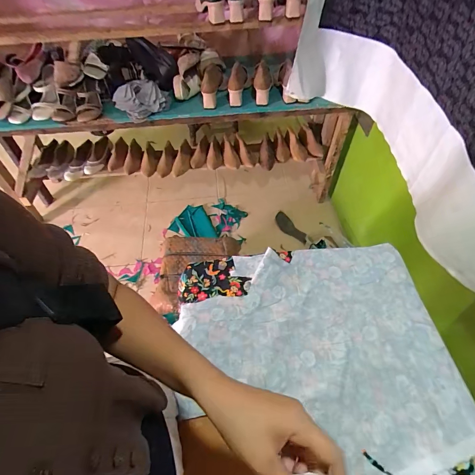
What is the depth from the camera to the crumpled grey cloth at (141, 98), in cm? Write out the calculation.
Edges: (115, 108), (156, 84)
Actual size parallel to the image plane ≈ 18.1 cm
Apparent size = sqrt((156 - 115)^2 + (108 - 84)^2) = 48 px
Focal length ≈ 310 px
Depth = focal length * actual size / apparent size = 310 * 18.1 / 48 = 116.9 cm
